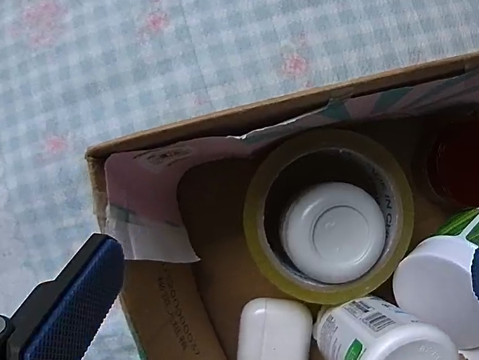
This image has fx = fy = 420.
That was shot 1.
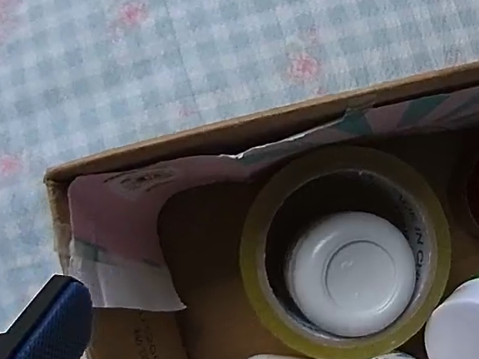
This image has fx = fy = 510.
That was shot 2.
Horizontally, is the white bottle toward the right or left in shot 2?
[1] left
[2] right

2

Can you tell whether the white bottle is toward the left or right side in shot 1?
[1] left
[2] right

2

